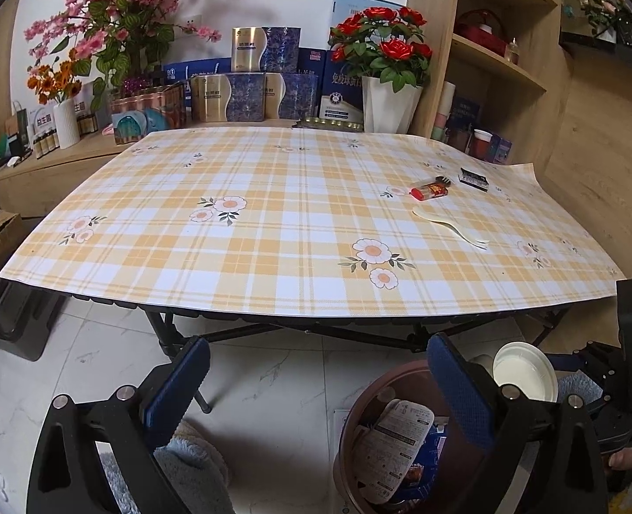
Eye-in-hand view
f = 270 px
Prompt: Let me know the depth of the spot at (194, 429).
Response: Approximately 47.5 centimeters.

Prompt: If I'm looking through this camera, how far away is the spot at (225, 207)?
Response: It's 30.0 centimeters away.

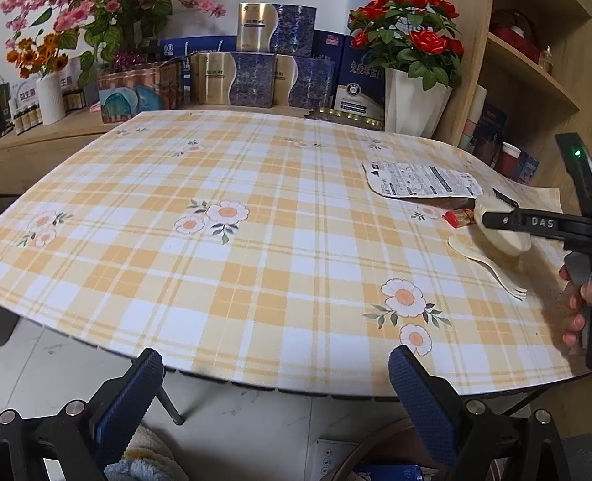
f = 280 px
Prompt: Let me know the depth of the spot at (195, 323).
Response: Approximately 16.1 centimeters.

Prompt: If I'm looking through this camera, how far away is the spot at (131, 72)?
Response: It's 52.2 centimeters away.

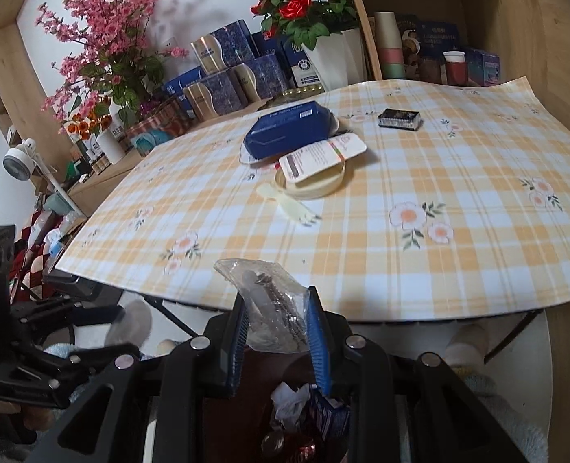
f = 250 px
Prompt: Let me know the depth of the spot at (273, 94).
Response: Approximately 82.2 centimeters.

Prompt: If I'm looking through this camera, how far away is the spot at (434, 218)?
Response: It's 21.6 centimeters away.

